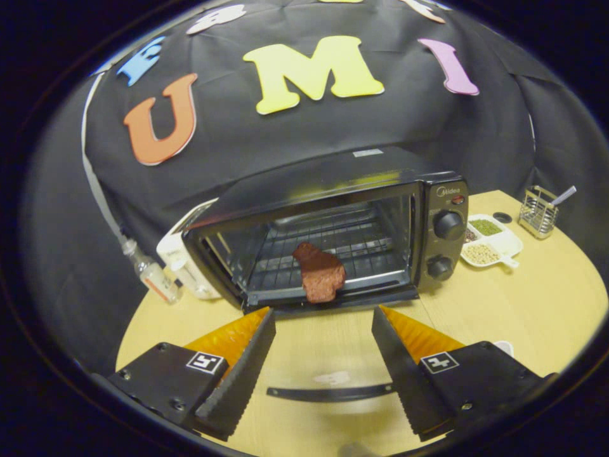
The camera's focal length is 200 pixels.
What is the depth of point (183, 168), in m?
0.467
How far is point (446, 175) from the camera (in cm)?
17.9
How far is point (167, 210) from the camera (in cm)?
51.1
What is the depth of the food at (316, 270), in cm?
27.8
